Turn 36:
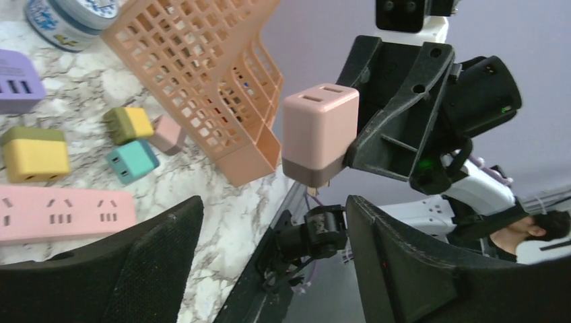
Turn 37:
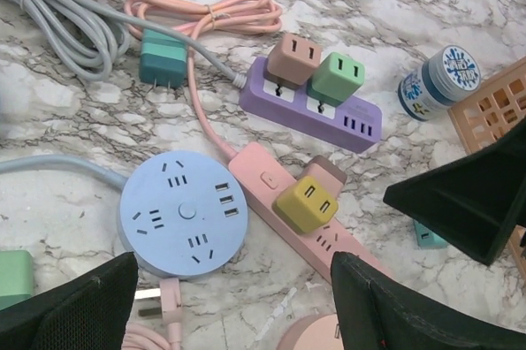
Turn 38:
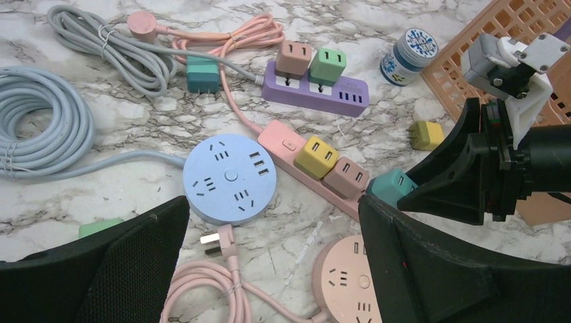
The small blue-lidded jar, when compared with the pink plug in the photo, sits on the right.
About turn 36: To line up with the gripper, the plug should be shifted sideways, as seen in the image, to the right.
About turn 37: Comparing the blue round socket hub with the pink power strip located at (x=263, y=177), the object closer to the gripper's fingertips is the blue round socket hub.
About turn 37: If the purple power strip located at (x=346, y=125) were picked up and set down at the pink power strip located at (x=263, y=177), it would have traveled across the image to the left.
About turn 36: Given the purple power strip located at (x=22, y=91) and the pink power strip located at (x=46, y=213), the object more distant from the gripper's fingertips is the purple power strip.
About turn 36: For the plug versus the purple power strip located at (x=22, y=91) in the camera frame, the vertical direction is down.
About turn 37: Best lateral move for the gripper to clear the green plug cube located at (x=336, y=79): left.
